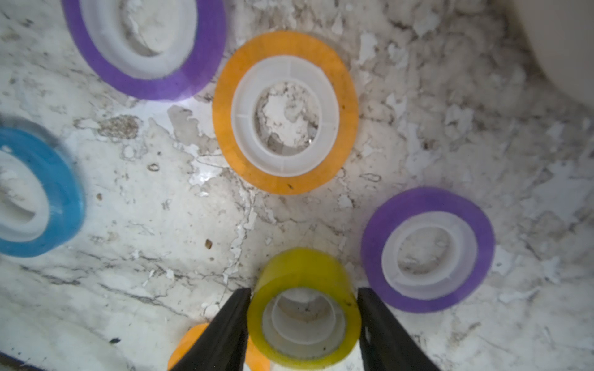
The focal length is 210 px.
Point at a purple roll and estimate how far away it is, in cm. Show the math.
Position in the image: (425, 206)
Edges: (368, 222), (483, 279)
Span in the image = sqrt((483 - 368)^2 + (279 - 222)^2) = 128 px
Physical span: about 5.4 cm
Distance = focal length * physical span / span in the image = 210 * 5.4 / 128 = 8.9 cm
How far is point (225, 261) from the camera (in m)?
0.101
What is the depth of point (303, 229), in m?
0.096
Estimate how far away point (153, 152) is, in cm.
8.9
